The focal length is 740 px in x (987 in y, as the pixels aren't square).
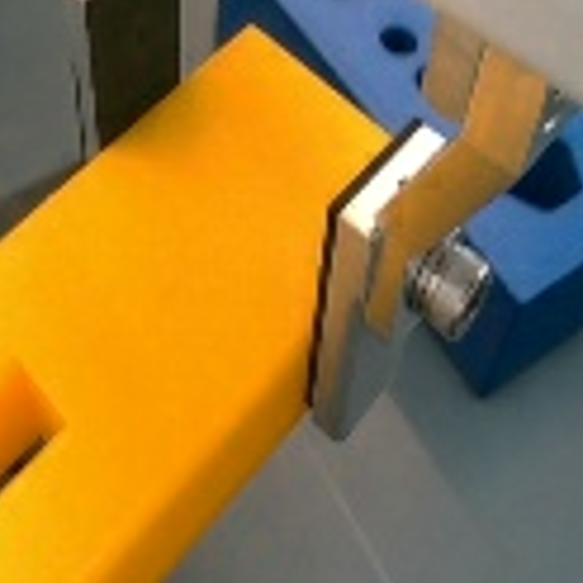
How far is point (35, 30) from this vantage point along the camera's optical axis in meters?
0.435

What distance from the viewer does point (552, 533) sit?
1.006 ft

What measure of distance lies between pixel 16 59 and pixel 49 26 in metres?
0.029

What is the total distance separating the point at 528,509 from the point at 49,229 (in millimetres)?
236

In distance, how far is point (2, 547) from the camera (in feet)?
0.360

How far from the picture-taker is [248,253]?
14.0 cm

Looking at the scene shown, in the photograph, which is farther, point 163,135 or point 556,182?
point 556,182

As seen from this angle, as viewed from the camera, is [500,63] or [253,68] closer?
[500,63]

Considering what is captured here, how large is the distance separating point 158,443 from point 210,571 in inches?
6.73

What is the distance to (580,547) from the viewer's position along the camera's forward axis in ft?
1.000

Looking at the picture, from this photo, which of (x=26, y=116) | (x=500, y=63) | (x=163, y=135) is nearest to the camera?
(x=500, y=63)

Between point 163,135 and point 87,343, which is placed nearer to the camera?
point 87,343

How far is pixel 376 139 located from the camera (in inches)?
6.17

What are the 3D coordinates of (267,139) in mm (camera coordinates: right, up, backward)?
(-5, 23, -154)

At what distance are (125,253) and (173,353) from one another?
0.75 inches

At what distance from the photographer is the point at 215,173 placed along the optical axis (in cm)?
14.9

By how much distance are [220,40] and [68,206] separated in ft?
1.041

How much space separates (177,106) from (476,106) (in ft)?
0.231

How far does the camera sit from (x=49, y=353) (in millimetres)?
128

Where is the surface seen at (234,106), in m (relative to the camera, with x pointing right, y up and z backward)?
(-0.012, 0.028, -0.158)

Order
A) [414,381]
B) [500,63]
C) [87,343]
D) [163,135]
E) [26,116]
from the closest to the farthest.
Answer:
[500,63] < [87,343] < [163,135] < [414,381] < [26,116]

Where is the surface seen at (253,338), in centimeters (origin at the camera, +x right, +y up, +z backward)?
(-0.7, -0.6, -13.2)

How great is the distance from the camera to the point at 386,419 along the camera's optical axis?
326 mm
